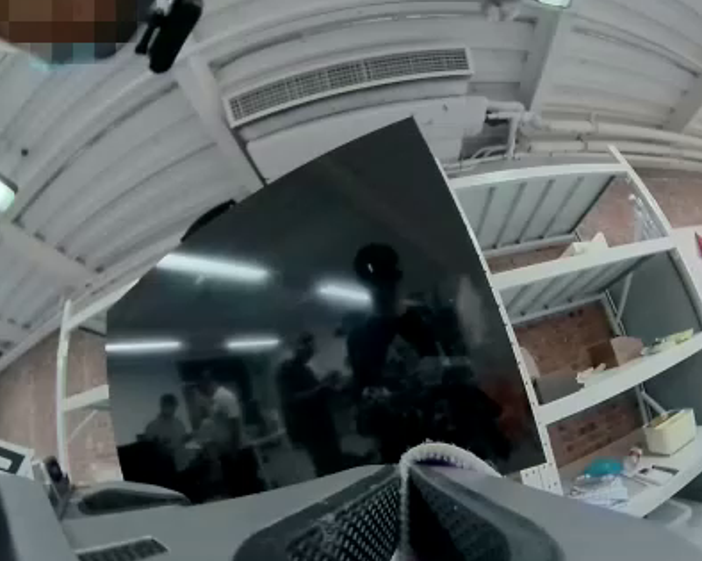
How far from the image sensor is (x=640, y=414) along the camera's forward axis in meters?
0.84

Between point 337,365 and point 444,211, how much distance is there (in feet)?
1.09

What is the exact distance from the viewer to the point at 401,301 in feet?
1.44

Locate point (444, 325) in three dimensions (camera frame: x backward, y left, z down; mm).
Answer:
(-399, -144, 67)

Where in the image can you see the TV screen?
(310, 317)

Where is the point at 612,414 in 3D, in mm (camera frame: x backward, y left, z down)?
(-910, -1369, 669)

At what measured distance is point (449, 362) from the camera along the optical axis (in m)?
0.38

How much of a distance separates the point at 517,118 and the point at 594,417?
1.86 meters

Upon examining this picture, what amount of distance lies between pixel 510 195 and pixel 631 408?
1.35 m

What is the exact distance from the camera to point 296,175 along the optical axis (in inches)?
25.04

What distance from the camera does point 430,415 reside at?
1.212 ft

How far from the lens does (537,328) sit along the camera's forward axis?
1.26 m

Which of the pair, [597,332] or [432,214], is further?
[597,332]

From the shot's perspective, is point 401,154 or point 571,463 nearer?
point 401,154

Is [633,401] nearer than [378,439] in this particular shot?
No

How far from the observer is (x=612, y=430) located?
0.88 meters

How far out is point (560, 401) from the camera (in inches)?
21.17

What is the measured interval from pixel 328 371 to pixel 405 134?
0.51 meters
